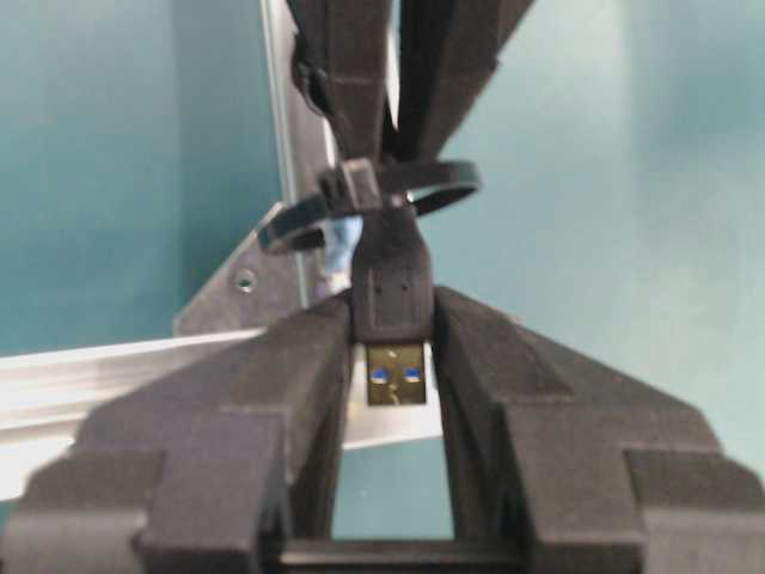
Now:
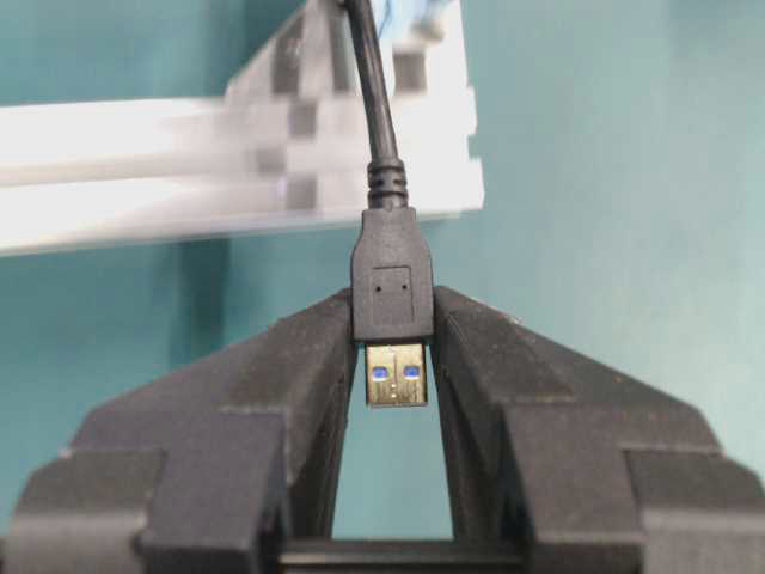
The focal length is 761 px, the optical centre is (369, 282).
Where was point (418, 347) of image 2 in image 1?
moved
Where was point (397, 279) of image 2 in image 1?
moved
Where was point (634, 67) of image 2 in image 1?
[601, 258]
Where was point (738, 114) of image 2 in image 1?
[711, 298]
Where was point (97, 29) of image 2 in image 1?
[45, 254]
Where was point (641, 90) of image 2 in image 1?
[609, 280]
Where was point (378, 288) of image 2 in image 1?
moved
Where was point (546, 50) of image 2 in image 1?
[510, 246]
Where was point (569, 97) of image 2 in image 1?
[536, 293]
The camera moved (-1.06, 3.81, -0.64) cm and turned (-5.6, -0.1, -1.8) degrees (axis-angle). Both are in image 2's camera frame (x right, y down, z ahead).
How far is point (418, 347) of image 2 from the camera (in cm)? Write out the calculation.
Same point in image 1: it moved, so can't triangulate
Depth by eye ~ 13.2 cm
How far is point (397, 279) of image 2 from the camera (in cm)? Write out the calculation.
Same point in image 1: it moved, so can't triangulate
Depth by eye ~ 13.3 cm
